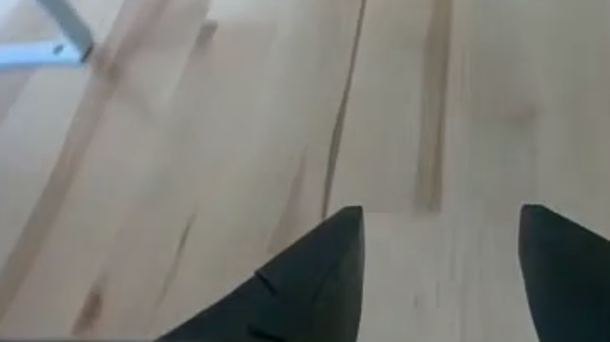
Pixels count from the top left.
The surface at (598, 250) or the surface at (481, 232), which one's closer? the surface at (598, 250)
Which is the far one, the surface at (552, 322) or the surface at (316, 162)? the surface at (316, 162)
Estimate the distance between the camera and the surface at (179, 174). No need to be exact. 0.24 metres
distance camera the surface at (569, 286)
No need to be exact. 0.08 metres
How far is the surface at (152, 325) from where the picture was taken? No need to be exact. 0.21 metres
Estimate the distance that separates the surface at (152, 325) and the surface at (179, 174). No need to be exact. 0.06 metres
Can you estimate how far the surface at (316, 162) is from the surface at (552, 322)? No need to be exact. 0.15 metres
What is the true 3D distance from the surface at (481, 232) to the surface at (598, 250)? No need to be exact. 0.11 metres
